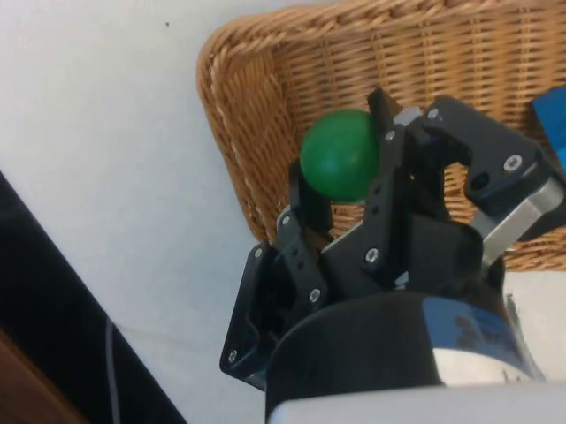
Tell me how far into the scene pixel (72,169) sits, measured from the camera.
(A) 20.2cm
(B) 85.6cm
(C) 41.6cm
C
Find the distance between pixel (158,408) and the camera.
(A) 73.0cm
(B) 37.7cm
(C) 141.2cm
A
the camera and pixel (460,23) more than 60cm apart?
(A) No
(B) Yes
A
Please tell me whether pixel (28,87) or pixel (133,197) is farther from the camera.
(A) pixel (133,197)
(B) pixel (28,87)
A
Let me know how far beyond pixel (550,129) pixel (202,352) sits along the viewing direction.
(A) 28.3cm
(B) 51.0cm
(C) 91.9cm
A
